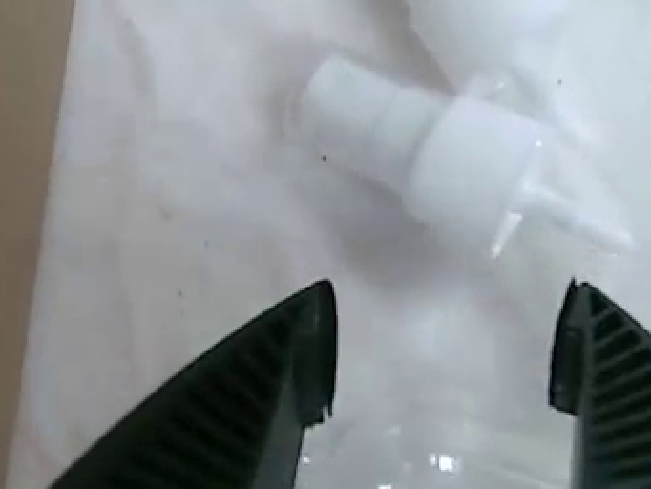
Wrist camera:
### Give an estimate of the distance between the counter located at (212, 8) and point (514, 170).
7.0 cm

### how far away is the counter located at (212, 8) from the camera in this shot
17.3 cm

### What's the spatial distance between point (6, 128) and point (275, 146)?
4.7 cm

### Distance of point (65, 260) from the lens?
16.9 cm

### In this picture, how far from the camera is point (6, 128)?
14.9 cm

